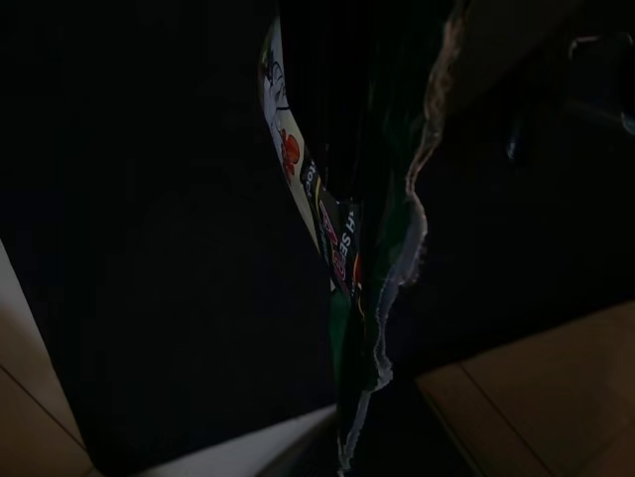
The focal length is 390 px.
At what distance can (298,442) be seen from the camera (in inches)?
27.71

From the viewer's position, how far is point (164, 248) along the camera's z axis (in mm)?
656

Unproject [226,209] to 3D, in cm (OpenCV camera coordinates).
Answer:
(-14.8, -5.8, 64.7)

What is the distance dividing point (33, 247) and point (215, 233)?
12.05 inches

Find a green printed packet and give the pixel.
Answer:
[342,299]

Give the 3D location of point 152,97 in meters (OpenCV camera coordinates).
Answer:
(-0.262, -0.233, 0.622)

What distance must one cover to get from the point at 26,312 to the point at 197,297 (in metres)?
0.291

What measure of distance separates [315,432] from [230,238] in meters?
0.377

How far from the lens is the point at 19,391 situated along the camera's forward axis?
0.675 metres

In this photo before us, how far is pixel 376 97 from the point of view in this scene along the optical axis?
81 millimetres

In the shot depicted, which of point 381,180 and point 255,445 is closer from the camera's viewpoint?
point 381,180

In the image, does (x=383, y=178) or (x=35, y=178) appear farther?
(x=35, y=178)

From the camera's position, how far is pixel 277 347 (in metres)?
0.680

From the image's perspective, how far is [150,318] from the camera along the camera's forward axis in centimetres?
67.0

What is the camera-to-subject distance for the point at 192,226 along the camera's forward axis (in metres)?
0.651

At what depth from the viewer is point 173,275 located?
0.662 metres

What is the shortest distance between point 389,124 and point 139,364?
0.722 m
